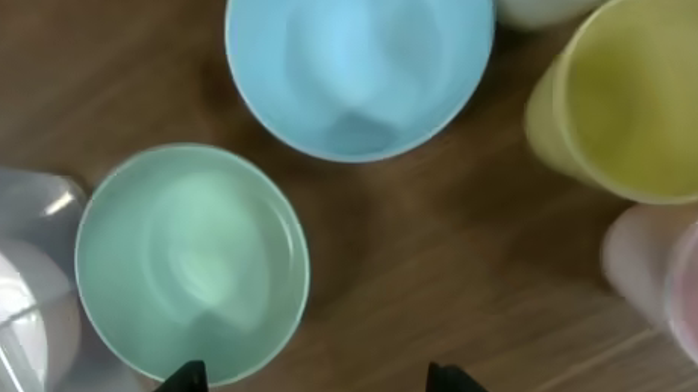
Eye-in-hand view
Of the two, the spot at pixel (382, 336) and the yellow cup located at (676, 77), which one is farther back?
the spot at pixel (382, 336)
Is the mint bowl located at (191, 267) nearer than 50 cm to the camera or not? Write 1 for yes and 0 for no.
1
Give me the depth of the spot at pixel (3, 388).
16.1 cm
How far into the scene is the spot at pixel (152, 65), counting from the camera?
28.0 cm
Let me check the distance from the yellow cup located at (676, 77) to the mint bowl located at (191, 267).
25.8 cm
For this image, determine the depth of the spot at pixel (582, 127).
25.6 cm
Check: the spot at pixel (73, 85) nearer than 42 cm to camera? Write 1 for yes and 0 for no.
1
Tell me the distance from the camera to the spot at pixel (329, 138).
25.3 cm
